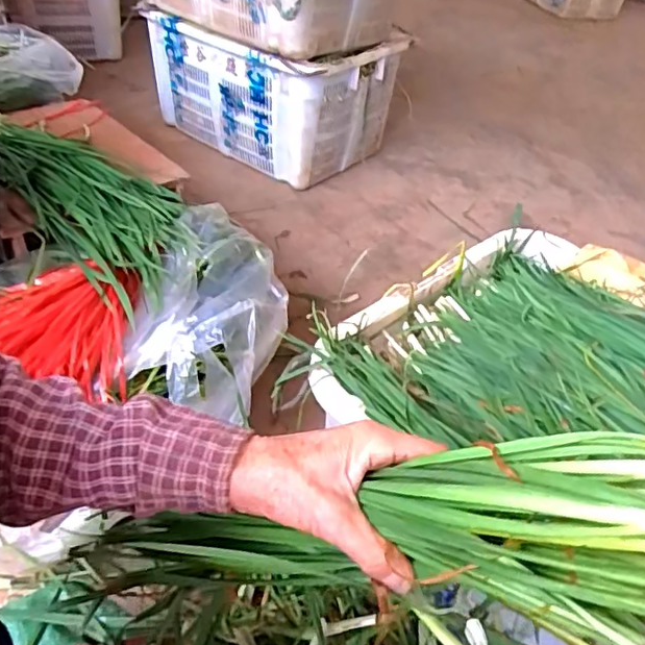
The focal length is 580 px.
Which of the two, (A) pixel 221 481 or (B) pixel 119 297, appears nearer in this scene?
(A) pixel 221 481

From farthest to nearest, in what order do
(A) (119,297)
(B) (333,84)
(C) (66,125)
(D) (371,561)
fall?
(B) (333,84)
(C) (66,125)
(A) (119,297)
(D) (371,561)

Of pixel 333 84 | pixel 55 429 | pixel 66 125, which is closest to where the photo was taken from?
pixel 55 429

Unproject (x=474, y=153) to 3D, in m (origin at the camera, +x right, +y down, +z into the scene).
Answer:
(0.513, -0.571, 1.892)

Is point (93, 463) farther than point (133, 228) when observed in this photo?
No

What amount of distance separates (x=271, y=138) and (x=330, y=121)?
168mm

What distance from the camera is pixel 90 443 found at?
14.01 inches

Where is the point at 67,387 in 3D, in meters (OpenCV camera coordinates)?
(-0.169, 0.041, 0.392)

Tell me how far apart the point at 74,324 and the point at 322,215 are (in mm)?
832

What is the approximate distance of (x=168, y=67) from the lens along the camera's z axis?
1.548m

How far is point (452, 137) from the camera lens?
1.957 m

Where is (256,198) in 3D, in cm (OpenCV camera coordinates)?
(-18.1, -34.8, 158.4)

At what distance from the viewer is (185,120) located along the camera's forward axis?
66.53 inches

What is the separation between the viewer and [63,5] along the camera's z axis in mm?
1774

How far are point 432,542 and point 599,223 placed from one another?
1.565 metres

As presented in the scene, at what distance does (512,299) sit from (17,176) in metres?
0.790

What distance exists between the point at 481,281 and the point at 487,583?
551 mm

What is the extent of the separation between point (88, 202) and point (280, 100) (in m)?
0.664

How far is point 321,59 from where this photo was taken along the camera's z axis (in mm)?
1310

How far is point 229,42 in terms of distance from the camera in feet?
4.430

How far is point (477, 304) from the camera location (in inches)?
30.61

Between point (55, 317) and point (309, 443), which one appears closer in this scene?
point (309, 443)

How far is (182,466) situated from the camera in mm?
346
